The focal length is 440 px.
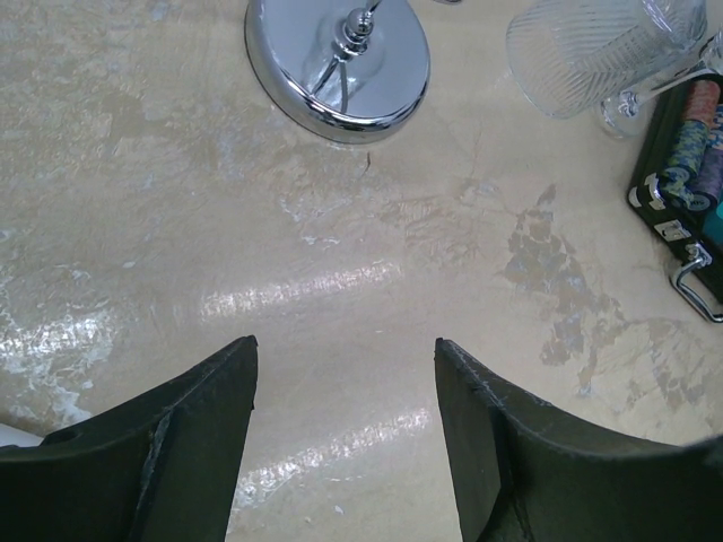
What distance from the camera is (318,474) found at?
293 millimetres

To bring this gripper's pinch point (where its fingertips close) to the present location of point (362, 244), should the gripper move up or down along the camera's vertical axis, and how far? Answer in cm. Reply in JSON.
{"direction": "up", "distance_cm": 4.7}

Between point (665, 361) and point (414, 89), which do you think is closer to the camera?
point (414, 89)

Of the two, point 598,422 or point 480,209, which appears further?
point 598,422

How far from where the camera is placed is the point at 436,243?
36.0cm

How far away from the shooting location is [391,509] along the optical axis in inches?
12.33

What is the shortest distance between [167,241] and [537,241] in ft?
1.034

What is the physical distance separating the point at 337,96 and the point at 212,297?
16.7 cm

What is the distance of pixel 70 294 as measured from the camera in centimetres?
24.5

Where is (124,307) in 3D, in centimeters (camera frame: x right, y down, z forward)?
(-14.3, 1.9, 25.6)

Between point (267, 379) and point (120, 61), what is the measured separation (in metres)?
0.222

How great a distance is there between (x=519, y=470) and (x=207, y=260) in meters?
0.249

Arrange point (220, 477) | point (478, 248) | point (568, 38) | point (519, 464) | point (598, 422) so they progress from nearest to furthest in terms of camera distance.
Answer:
point (519, 464) < point (220, 477) < point (568, 38) < point (478, 248) < point (598, 422)

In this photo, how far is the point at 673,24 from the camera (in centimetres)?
20.3

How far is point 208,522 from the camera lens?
0.326ft

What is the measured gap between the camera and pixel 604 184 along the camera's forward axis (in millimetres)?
466

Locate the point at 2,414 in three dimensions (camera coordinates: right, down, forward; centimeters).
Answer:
(-18.9, 7.3, 22.5)

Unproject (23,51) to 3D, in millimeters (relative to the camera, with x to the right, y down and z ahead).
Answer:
(-199, -128, 251)

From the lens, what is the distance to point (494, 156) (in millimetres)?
402

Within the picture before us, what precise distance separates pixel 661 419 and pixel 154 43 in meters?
0.567

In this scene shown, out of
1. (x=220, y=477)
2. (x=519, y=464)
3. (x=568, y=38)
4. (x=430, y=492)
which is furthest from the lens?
(x=430, y=492)

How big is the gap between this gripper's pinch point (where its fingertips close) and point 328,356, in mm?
164

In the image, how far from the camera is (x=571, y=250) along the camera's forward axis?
0.430 meters

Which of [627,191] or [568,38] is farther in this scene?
[627,191]

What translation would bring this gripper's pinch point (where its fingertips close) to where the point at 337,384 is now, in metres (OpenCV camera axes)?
(-0.014, 0.052, 0.159)

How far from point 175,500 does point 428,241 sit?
29.7 cm

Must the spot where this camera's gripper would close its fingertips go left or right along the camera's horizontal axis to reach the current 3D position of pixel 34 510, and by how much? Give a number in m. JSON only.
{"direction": "left", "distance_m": 0.030}
